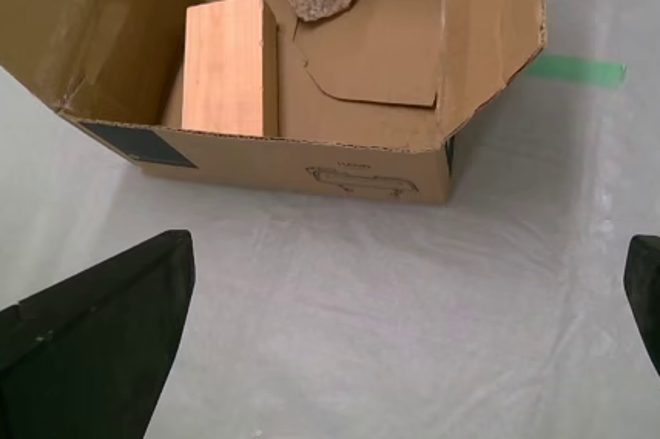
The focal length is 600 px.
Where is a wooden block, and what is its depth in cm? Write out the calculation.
Pixel: (230, 34)
Edges: (183, 68), (276, 66)
Size in the image = sqrt((276 - 183)^2 + (68 - 66)^2) = 93 px
True size ≈ 6.5 cm
Depth = focal length * true size / size in the image = 600 * 6.5 / 93 = 41.9 cm
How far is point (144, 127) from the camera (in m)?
0.343
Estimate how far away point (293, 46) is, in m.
0.453
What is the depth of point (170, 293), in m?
0.096
